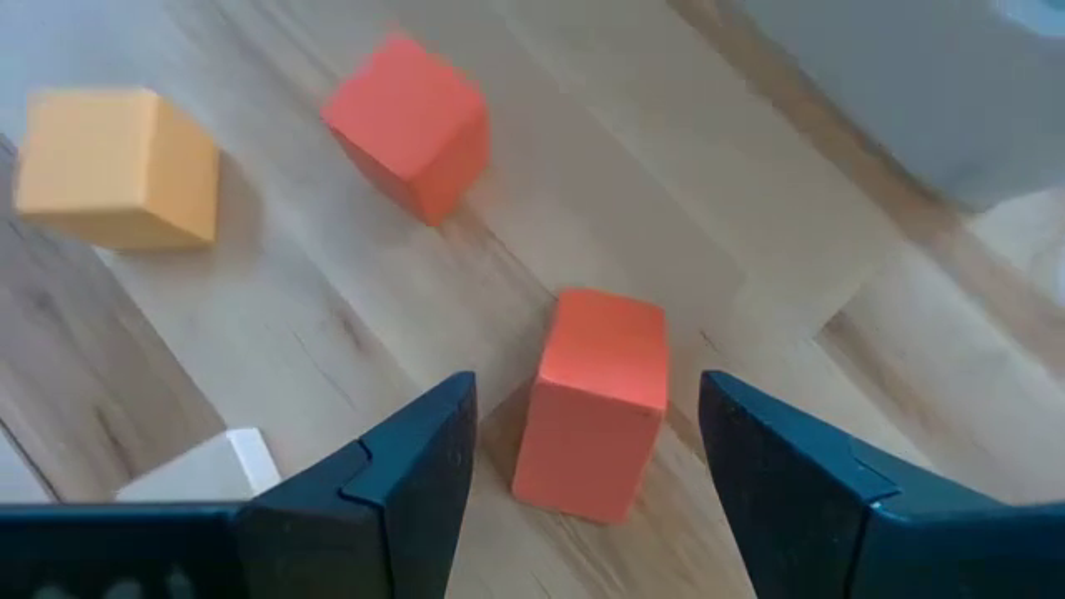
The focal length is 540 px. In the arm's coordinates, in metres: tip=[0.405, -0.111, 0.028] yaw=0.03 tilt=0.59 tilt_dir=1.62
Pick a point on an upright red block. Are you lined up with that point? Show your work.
Upright red block: pixel (593, 408)
Going straight down, the gripper lands at: (591, 395)
Offset right in the image ≈ 0.000 m
Offset up in the image ≈ -0.003 m
Image right, in the arm's axes = (cos(yaw), sin(yaw)) = (cos(0.03), sin(0.03)) = (1.000, 0.030)
Image up, in the arm's axes = (-sin(yaw), cos(yaw)) = (-0.030, 1.000)
Move = offset right · image right + offset up · image up = 0.000 · (1.000, 0.030) + (-0.003) · (-0.030, 1.000) = (0.000, -0.003) m
Goal = tip + move = (0.405, -0.111) + (0.000, -0.003) = (0.405, -0.114) m
Length of the move = √(0.000² + (-0.003)²) = 0.003 m
Lined up (within 0.02 m)? 0.003 < 0.02, so yes
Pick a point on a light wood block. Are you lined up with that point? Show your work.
Light wood block: pixel (205, 466)
Going straight down, the gripper lands at: (591, 395)
Offset right in the image ≈ -0.092 m
Offset up in the image ≈ -0.017 m
Image right, in the arm's axes = (cos(yaw), sin(yaw)) = (cos(0.03), sin(0.03)) = (1.000, 0.030)
Image up, in the arm's axes = (-sin(yaw), cos(yaw)) = (-0.030, 1.000)
Move = offset right · image right + offset up · image up = -0.092 · (1.000, 0.030) + (-0.017) · (-0.030, 1.000) = (-0.091, -0.020) m
Goal = tip + move = (0.405, -0.111) + (-0.091, -0.020) = (0.314, -0.131) m
Length of the move = √((-0.091)² + (-0.020)²) = 0.093 m
Lined up (within 0.02 m)? 0.093 ≥ 0.02, so no
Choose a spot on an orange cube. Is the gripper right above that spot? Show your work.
Orange cube: pixel (115, 167)
Going straight down, the gripper lands at: (591, 395)
Offset right in the image ≈ -0.111 m
Offset up in the image ≈ 0.050 m
Image right, in the arm's axes = (cos(yaw), sin(yaw)) = (cos(0.03), sin(0.03)) = (1.000, 0.030)
Image up, in the arm's axes = (-sin(yaw), cos(yaw)) = (-0.030, 1.000)
Move = offset right · image right + offset up · image up = -0.111 · (1.000, 0.030) + 0.050 · (-0.030, 1.000) = (-0.113, 0.047) m
Goal = tip + move = (0.405, -0.111) + (-0.113, 0.047) = (0.292, -0.064) m
Length of the move = √((-0.113)² + 0.047²) = 0.122 m
Lined up (within 0.02 m)? 0.122 ≥ 0.02, so no
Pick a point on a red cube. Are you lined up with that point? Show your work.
Red cube: pixel (408, 122)
Going straight down, the gripper lands at: (591, 395)
Offset right in the image ≈ -0.043 m
Offset up in the image ≈ 0.063 m
Image right, in the arm's axes = (cos(yaw), sin(yaw)) = (cos(0.03), sin(0.03)) = (1.000, 0.030)
Image up, in the arm's axes = (-sin(yaw), cos(yaw)) = (-0.030, 1.000)
Move = offset right · image right + offset up · image up = -0.043 · (1.000, 0.030) + 0.063 · (-0.030, 1.000) = (-0.045, 0.062) m
Goal = tip + move = (0.405, -0.111) + (-0.045, 0.062) = (0.360, -0.049) m
Length of the move = √((-0.045)² + 0.062²) = 0.077 m
Lined up (within 0.02 m)? 0.077 ≥ 0.02, so no
